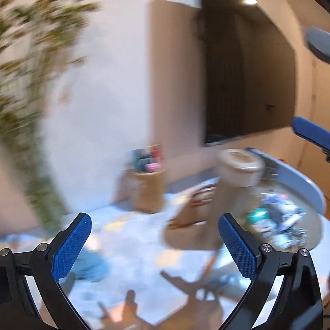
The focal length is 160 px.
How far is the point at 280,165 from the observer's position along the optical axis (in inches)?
18.20

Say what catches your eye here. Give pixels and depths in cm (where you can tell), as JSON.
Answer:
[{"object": "round tray", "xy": [307, 182]}, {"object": "tan lidded container", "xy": [233, 182], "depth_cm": 20.6}, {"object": "pale patterned table", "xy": [129, 243], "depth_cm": 29.9}, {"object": "blue soft cloth", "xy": [90, 267], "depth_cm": 22.0}, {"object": "tan bag", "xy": [193, 212], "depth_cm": 32.7}]

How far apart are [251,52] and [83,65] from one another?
459 millimetres

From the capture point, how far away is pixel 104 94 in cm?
28.9

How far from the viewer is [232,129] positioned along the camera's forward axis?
399mm

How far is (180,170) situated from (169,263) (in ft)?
0.995

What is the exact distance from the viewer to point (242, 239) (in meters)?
0.073

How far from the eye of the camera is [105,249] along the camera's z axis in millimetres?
278

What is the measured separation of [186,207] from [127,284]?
198 mm

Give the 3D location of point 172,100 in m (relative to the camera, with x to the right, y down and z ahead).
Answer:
(0.021, -0.169, 0.385)

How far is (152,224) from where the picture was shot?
0.349 metres

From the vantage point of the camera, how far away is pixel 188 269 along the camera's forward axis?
0.246 meters

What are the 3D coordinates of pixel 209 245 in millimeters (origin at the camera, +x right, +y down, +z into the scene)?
(95, 166, 286)

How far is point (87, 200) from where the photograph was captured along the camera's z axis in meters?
0.370

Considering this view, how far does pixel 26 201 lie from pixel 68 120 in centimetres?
23.9

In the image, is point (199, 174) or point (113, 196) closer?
point (113, 196)

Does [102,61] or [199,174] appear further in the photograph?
[199,174]
